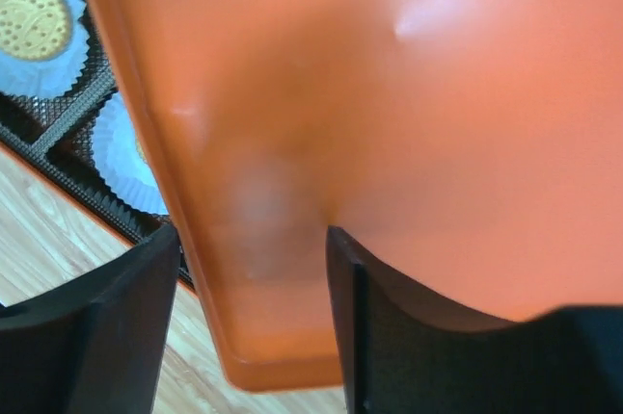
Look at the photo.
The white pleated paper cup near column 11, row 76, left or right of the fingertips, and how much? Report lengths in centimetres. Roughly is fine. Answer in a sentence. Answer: Centering the tool tip on the white pleated paper cup near column 11, row 76 calls for a sideways translation of 15 cm left.
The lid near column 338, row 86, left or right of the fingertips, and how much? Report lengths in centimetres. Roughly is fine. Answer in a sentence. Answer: Centering the tool tip on the lid near column 338, row 86 calls for a sideways translation of 3 cm right.
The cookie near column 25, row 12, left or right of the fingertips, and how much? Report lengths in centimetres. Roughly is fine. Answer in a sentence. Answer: Centering the tool tip on the cookie near column 25, row 12 calls for a sideways translation of 14 cm left.
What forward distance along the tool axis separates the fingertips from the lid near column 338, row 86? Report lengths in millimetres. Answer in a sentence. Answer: Measured along the approach axis, the fingertips are short of the lid near column 338, row 86 by 28 mm.
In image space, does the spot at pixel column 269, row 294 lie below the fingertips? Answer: Yes.
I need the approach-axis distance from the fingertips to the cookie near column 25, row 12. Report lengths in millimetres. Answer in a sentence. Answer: The along-axis distance from the fingertips to the cookie near column 25, row 12 works out to 153 mm.
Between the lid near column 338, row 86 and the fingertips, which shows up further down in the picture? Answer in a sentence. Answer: The fingertips are further down in the picture.
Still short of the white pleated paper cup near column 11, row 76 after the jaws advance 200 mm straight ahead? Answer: No.
